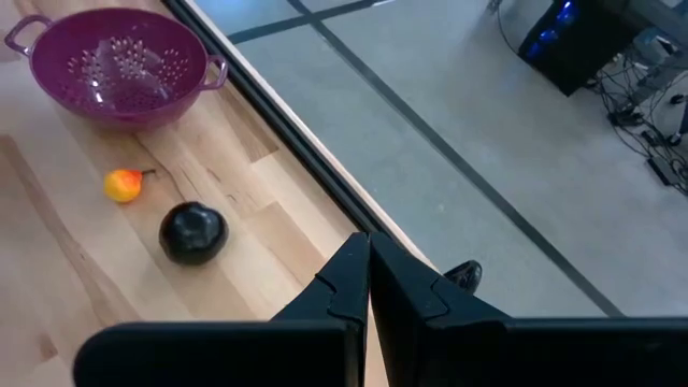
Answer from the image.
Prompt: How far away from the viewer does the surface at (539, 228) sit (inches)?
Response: 64.7 inches

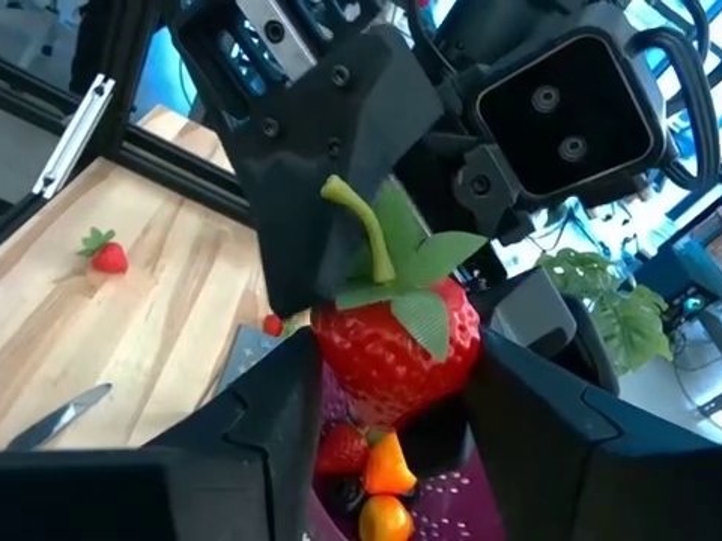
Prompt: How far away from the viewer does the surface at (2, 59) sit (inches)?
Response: 23.9 inches

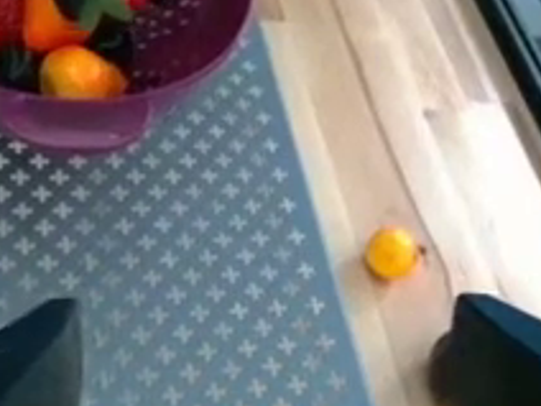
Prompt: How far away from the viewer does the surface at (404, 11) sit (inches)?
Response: 27.2 inches

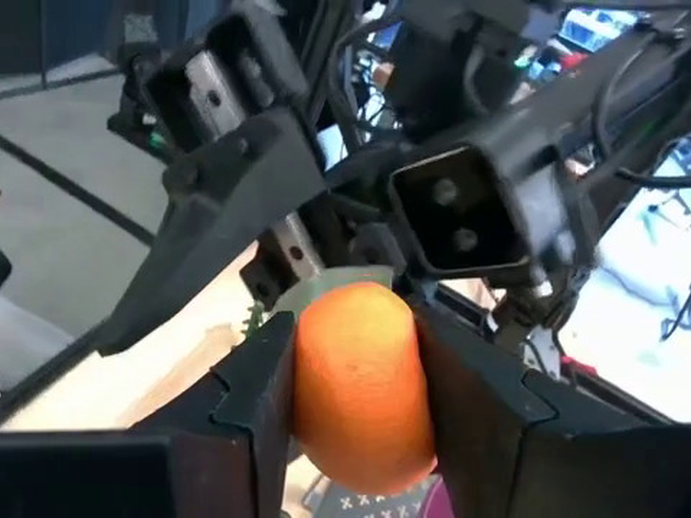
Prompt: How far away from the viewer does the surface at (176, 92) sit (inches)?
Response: 6.7 inches

